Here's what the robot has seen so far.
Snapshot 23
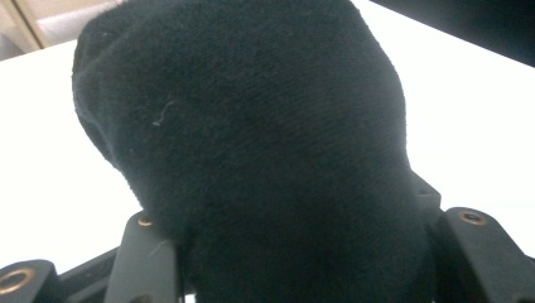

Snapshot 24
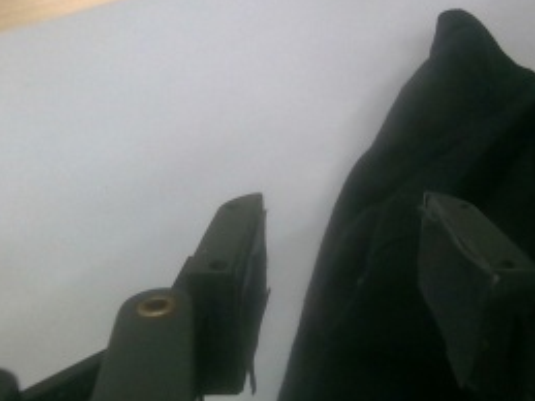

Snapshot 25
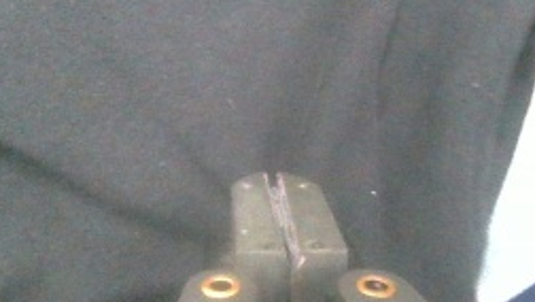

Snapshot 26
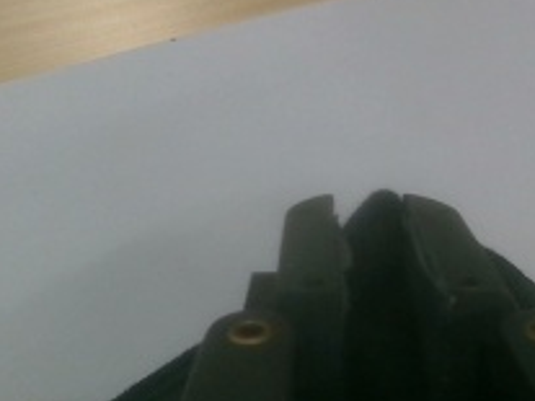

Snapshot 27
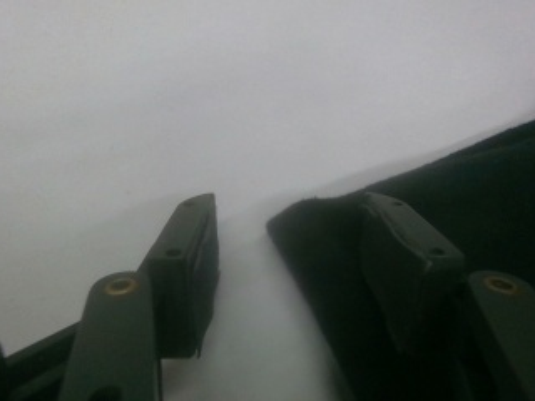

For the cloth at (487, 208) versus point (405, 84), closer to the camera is the cloth at (487, 208).
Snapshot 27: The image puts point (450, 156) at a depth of 13.7 centimetres.
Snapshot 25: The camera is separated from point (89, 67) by 15.2 centimetres.
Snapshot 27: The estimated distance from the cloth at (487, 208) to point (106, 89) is 14.2 centimetres.
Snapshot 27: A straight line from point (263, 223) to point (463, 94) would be 11.4 centimetres long.
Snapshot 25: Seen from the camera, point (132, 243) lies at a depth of 12.8 centimetres.
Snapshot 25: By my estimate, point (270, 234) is 8.8 centimetres from the camera.
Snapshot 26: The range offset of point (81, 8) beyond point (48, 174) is 8.2 centimetres.
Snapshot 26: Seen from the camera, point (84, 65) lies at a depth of 20.9 centimetres.
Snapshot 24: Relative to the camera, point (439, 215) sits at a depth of 9.2 centimetres.
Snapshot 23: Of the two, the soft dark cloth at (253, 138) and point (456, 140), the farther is point (456, 140).
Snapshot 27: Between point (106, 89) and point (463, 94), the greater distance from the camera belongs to point (463, 94).
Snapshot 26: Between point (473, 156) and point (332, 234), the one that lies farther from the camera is point (473, 156).
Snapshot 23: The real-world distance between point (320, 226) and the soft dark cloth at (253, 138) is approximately 2.5 centimetres.
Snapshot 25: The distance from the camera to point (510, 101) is 18.3 centimetres.
